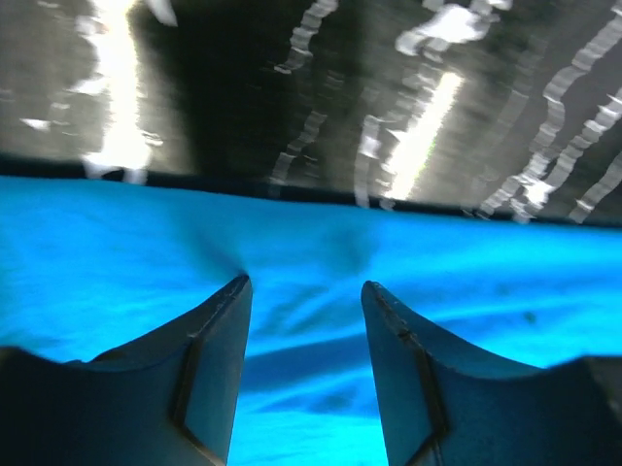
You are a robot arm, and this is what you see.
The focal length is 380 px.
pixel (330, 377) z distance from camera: 7.6 inches
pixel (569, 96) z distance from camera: 4.9 inches
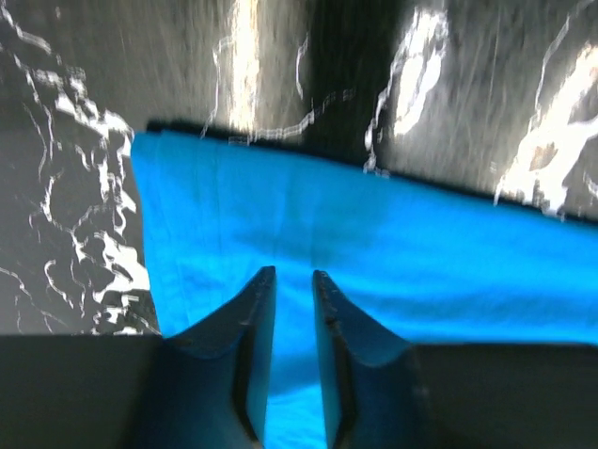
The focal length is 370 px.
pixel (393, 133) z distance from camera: 4.8 inches
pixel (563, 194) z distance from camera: 5.1 inches
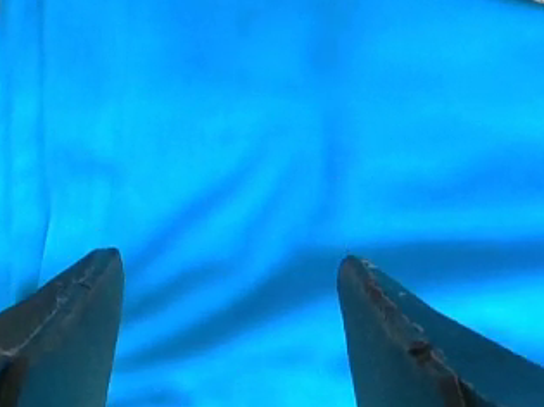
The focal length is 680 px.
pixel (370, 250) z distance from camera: 8.7 inches
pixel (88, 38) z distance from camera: 6.7 inches
